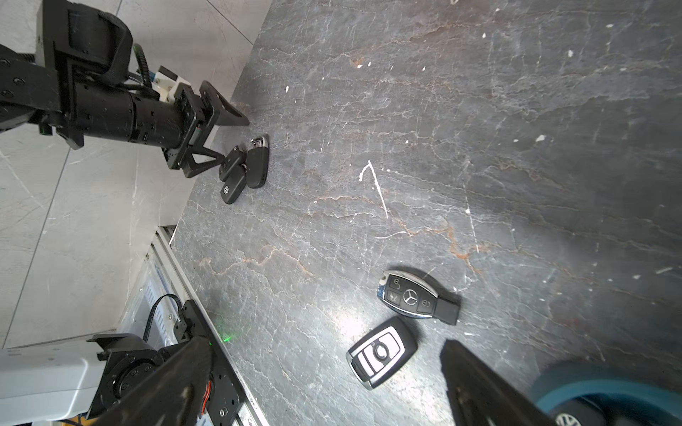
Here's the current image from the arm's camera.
**Question:** If a sonar at the camera pinged, whose echo would come back last, the silver-faced fob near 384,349 or the BMW key near 259,153?
A: the BMW key
B: the silver-faced fob
**Answer:** A

**Question:** In a NumPy image array indexed as img[row, col] with row 0 at the top, is the row index of the chrome-rimmed car key near 406,293 smaller than that of the BMW key near 259,153?
A: yes
B: no
**Answer:** B

**Question:** If x-coordinates increased from the right edge toward the left edge, would the silver-faced fob have a higher x-coordinate than the BMW key near 259,153?
A: no
B: yes
**Answer:** A

**Question:** Does a push to the left in the image carry the BMW key near 259,153 toward or away from the silver-faced fob?
A: toward
B: away from
**Answer:** B

**Question:** Going from the bottom of the image toward the top, which do you get to later: the BMW key near 259,153 or the silver-faced fob?
A: the BMW key
B: the silver-faced fob
**Answer:** A

